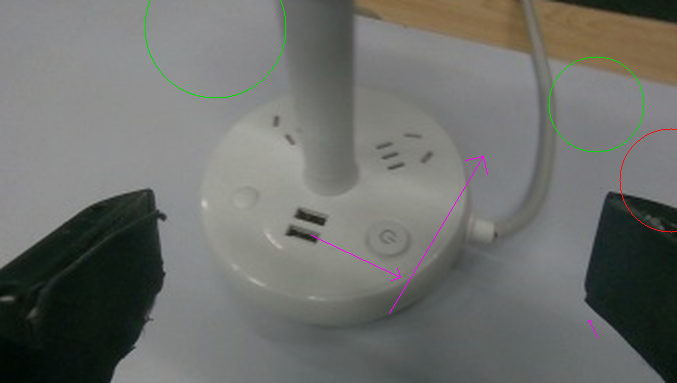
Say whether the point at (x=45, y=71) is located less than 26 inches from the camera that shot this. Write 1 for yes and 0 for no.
1
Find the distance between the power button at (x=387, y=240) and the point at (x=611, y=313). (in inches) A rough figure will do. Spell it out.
Four inches
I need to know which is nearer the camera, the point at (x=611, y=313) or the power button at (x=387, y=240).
The point at (x=611, y=313)
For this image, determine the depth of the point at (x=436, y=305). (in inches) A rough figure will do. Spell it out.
Seven inches
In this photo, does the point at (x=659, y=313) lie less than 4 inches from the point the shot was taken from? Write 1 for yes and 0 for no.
1
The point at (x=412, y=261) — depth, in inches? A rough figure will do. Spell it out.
Seven inches
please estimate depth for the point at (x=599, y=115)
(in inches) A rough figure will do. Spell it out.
Ten inches
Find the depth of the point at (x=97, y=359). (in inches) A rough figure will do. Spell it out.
Three inches
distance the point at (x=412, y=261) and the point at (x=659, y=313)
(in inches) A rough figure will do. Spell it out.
Four inches
